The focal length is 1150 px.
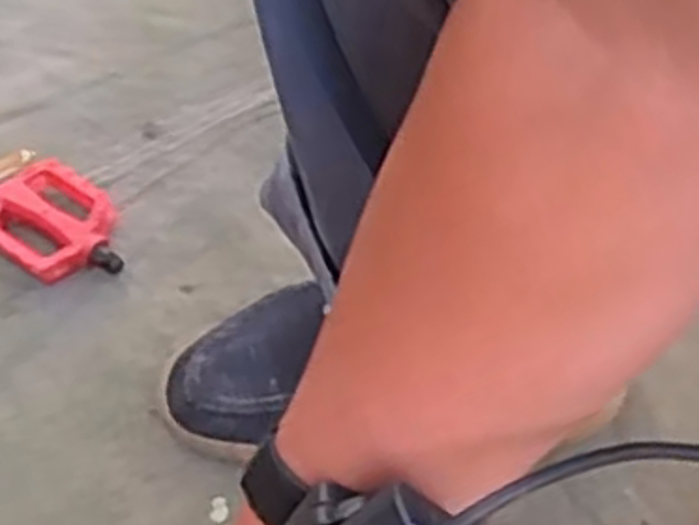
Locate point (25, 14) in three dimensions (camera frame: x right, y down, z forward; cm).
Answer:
(-24.0, -18.3, 85.8)

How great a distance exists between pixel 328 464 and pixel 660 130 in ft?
0.46

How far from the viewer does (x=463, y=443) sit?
33.7 centimetres

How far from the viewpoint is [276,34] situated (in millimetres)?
418

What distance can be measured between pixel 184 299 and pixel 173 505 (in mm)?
139

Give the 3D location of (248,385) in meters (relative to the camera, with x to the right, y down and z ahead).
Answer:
(-0.058, 0.070, 0.648)

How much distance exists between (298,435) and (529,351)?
0.08 meters

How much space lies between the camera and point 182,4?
868 millimetres

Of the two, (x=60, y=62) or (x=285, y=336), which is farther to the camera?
(x=60, y=62)

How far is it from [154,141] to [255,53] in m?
0.10

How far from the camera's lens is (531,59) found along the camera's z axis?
0.28m

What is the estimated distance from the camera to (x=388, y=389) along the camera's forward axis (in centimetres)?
33.2

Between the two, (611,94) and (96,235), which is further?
(96,235)

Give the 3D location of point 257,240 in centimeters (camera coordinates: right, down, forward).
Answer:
(-6.0, -1.4, 74.8)

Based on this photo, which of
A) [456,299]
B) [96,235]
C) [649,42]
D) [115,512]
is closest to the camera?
[649,42]

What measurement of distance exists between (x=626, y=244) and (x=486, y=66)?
5.7cm

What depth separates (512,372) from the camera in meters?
0.32

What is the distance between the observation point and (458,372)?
32.3 centimetres

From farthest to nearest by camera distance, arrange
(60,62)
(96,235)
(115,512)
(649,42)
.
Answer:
(60,62) → (96,235) → (115,512) → (649,42)

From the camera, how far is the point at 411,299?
1.056 ft

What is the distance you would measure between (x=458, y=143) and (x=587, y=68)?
3.9 centimetres

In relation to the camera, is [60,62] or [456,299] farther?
[60,62]

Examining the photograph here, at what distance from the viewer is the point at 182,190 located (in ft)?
2.51
